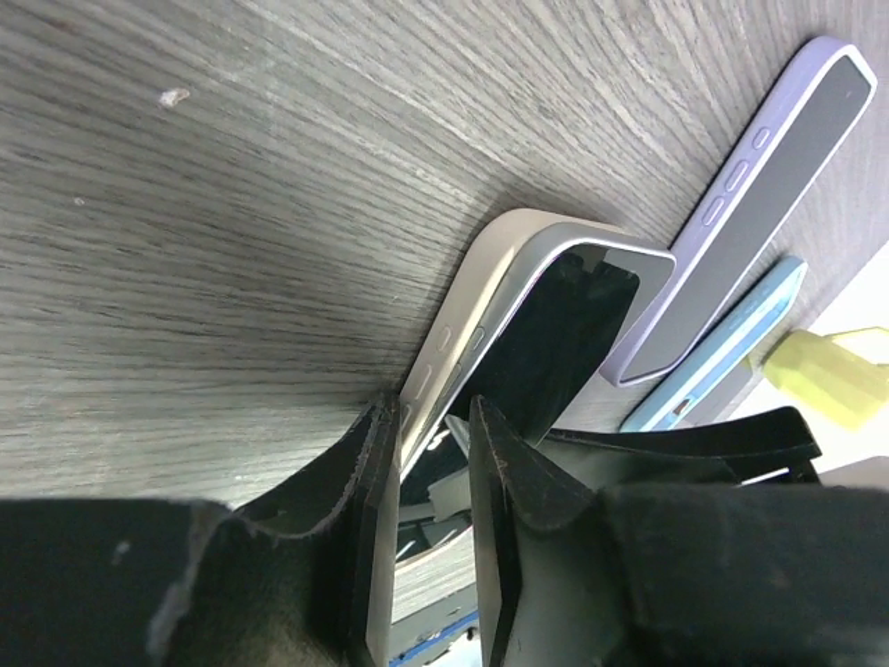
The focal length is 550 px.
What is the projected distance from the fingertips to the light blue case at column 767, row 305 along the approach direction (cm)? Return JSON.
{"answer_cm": 16.9}
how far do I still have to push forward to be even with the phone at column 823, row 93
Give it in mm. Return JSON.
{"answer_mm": 101}
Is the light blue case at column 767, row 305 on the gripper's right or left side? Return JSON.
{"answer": "right"}
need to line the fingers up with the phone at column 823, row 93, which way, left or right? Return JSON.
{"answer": "right"}
